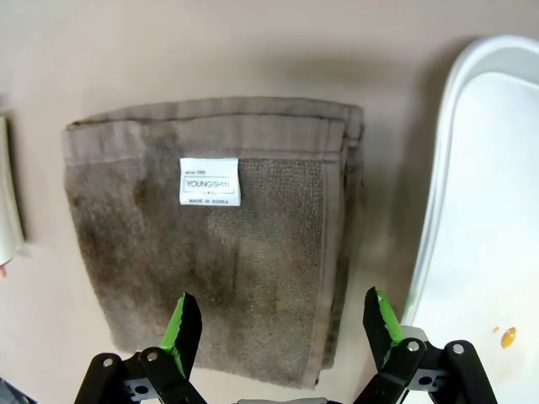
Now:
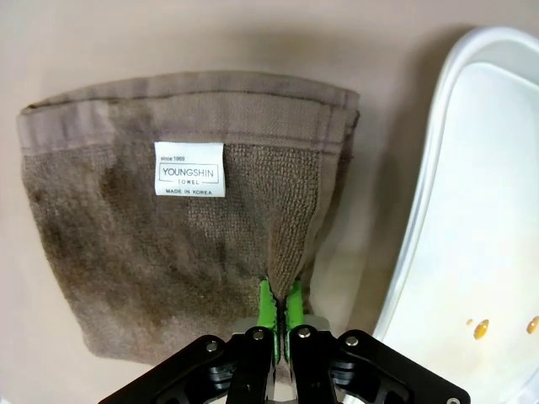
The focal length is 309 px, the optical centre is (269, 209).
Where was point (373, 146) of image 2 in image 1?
[388, 159]
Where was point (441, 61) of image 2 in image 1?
[450, 73]
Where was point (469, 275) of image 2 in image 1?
[490, 285]
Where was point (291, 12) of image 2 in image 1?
[305, 37]
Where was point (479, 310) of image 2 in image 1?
[504, 319]
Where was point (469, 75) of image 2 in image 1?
[478, 85]
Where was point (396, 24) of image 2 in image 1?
[403, 42]
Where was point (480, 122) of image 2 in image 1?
[492, 131]
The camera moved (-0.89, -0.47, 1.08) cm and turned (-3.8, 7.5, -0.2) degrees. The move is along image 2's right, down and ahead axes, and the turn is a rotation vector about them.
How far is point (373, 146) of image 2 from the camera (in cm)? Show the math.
Same point in image 1: (388, 159)
Lens distortion: too large to triangulate
Estimated depth ≈ 13.6 cm
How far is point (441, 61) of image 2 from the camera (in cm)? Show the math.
Same point in image 1: (450, 73)
Lens distortion: too large to triangulate
Estimated depth ≈ 11.9 cm
